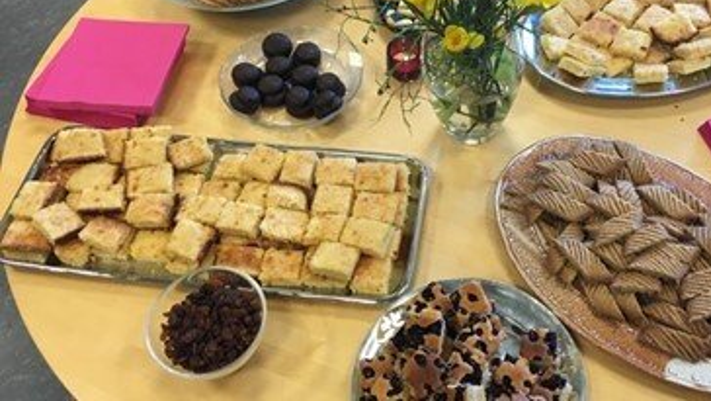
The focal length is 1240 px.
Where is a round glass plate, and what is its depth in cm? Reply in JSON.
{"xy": [329, 63], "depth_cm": 168.8}
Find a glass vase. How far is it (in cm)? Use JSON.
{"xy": [471, 87], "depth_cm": 149.5}
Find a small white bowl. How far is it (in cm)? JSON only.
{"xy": [178, 298], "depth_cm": 145.6}
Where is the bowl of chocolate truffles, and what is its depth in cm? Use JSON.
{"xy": [292, 77], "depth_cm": 164.0}
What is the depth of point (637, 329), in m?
1.41
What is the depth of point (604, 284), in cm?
141.8
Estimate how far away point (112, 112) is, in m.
1.62
